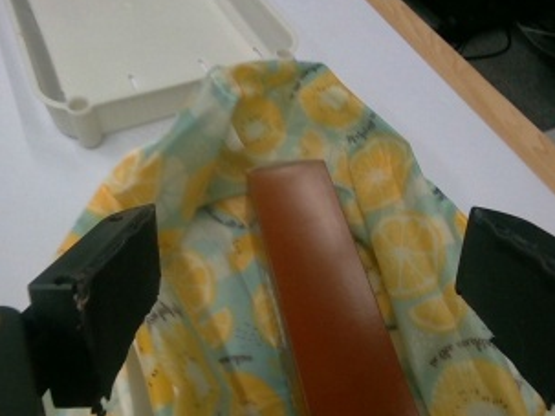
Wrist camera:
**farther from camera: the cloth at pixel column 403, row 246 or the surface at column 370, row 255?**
The surface at column 370, row 255, by depth.

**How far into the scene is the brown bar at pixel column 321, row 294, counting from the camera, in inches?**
Somewhere near 7.8 inches.

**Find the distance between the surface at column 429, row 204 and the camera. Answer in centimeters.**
Around 21.9 centimeters.

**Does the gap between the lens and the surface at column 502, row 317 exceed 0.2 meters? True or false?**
false

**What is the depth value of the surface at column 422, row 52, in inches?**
Around 18.2 inches.

